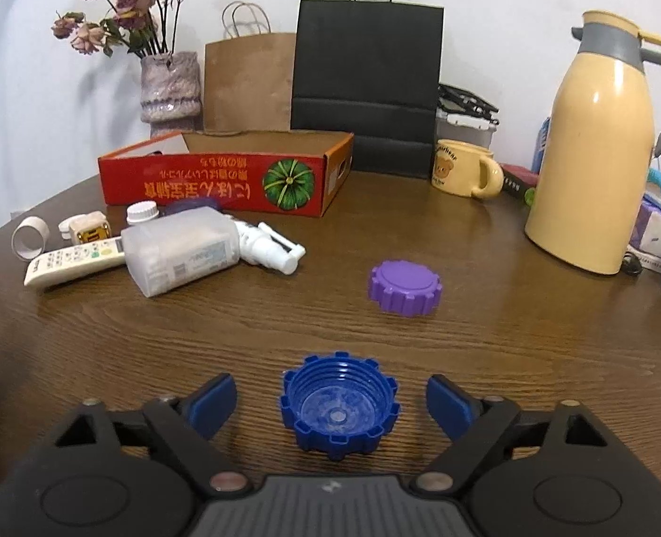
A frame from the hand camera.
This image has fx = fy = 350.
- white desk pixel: not in view
